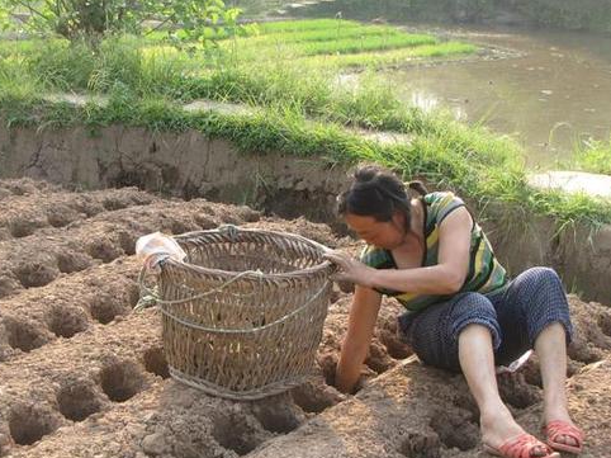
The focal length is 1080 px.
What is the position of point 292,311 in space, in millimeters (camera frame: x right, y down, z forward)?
(-39, 239, 3137)

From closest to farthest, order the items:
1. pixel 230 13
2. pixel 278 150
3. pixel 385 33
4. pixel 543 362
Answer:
pixel 543 362
pixel 278 150
pixel 230 13
pixel 385 33

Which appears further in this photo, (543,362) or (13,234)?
(13,234)

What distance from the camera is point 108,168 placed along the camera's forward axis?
19.1 feet

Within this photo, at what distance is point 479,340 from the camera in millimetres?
3062

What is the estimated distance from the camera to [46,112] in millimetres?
5881

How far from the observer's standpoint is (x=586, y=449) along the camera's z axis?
2.97 metres

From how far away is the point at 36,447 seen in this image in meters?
2.85

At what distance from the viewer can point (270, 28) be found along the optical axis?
15.5 m

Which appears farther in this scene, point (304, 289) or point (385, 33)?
point (385, 33)

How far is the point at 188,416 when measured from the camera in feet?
9.99

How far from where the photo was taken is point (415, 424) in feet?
10.2

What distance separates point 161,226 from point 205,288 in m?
1.62

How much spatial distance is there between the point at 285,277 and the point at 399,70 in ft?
31.1

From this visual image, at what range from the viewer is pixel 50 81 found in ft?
20.8

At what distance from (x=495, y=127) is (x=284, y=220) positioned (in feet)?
14.2

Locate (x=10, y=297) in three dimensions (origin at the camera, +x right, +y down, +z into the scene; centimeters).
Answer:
(-104, 24, 381)

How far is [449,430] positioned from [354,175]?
80 cm

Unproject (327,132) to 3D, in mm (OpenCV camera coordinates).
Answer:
(109, -475, 5336)

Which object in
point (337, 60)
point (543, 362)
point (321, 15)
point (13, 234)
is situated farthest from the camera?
point (321, 15)

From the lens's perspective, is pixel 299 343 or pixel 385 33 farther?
pixel 385 33

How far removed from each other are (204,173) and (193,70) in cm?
130

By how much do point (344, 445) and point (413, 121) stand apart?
3006 millimetres
